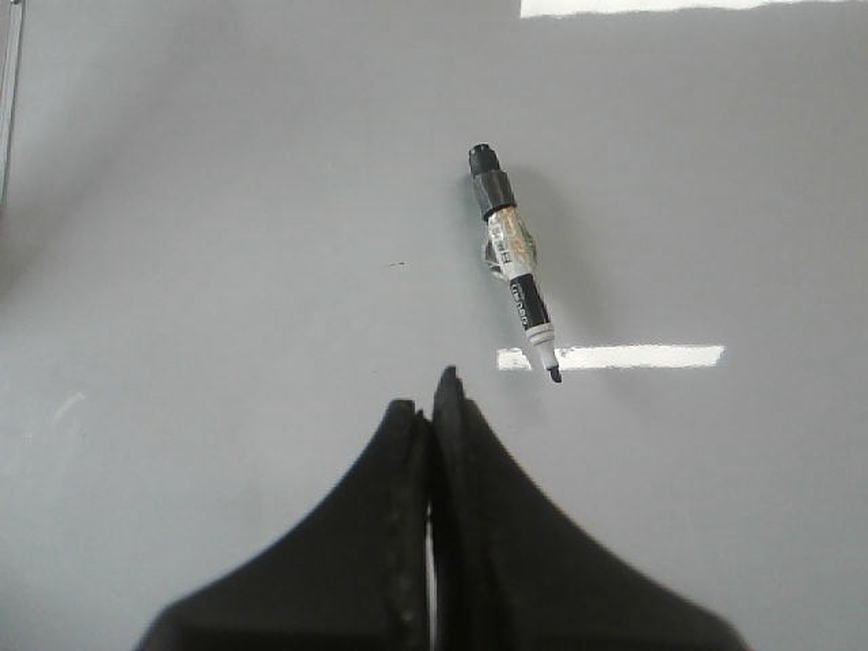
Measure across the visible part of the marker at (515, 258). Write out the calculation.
Actual size ≈ 12.7 cm
Opposite edges: (472, 148), (558, 364)
Apparent size = √((558 − 472)² + (364 − 148)²) = 232 px
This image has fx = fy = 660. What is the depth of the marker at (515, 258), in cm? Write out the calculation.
Distance from the camera = focal length × actual size / apparent size = 660 × 12.7 / 232 = 36.1 cm
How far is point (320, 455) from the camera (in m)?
0.362
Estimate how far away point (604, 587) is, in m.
0.066
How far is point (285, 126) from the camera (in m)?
0.399
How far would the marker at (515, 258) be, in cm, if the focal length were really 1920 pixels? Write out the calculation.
Distance from the camera = focal length × actual size / apparent size = 1920 × 12.7 / 232 = 105.1 cm
